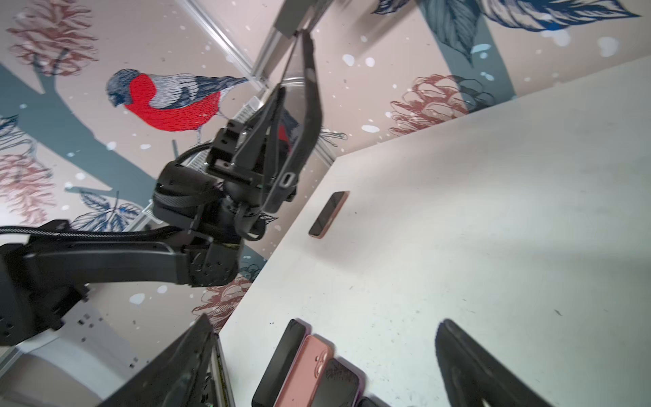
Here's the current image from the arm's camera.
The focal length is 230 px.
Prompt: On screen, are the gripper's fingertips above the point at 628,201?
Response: No.

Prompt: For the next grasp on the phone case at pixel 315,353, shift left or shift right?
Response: Left.

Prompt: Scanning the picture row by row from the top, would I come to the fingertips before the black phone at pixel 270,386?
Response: Yes.

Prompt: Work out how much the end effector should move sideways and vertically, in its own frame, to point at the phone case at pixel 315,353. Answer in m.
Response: Go 0.012 meters left and 0.298 meters down.

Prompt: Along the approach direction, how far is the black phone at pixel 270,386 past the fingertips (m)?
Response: Around 0.162 meters forward.

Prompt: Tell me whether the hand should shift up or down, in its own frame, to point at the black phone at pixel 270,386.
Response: It's down in the gripper's frame.

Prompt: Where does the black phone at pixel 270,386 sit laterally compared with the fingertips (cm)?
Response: It comes to 9.4 centimeters left.

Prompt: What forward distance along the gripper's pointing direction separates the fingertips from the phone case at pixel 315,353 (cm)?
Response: About 17.0 centimeters.

